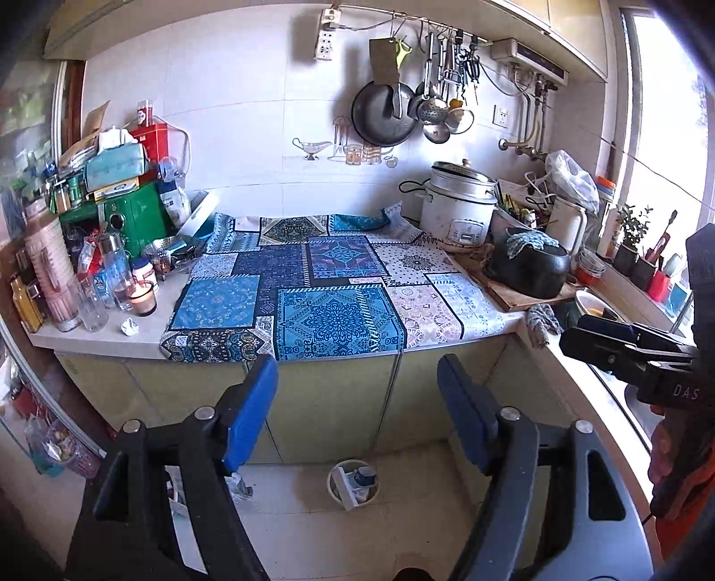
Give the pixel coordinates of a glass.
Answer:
(144,296)

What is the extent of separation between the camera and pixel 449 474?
90.4 cm

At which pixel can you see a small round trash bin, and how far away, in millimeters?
(353, 482), 729 millimeters

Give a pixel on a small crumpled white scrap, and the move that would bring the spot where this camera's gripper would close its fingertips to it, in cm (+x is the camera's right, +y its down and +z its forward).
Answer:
(128, 326), offset (-47.9, 4.3, 29.3)

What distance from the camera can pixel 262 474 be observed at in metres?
0.85

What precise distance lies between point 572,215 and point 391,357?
30.73 inches

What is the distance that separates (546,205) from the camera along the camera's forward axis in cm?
80.5

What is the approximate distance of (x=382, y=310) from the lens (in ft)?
1.93

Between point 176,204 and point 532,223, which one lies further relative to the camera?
point 532,223

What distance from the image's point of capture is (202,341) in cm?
45.5

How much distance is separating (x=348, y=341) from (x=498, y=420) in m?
0.44

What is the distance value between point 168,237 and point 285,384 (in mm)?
590

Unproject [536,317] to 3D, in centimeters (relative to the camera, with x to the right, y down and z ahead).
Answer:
(43.6, 6.7, 56.8)

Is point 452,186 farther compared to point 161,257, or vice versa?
point 452,186

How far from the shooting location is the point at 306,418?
2.240 ft

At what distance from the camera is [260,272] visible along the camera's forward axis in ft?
2.22

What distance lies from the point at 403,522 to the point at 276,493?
1.599 feet

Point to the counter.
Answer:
(81, 333)

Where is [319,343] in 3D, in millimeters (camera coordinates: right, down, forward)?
(-72, 98, 500)

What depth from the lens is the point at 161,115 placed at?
0.59 meters

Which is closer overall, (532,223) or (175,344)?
(175,344)

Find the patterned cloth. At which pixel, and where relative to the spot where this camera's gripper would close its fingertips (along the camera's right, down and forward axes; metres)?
[313,286], offset (-0.105, -0.042, 0.512)
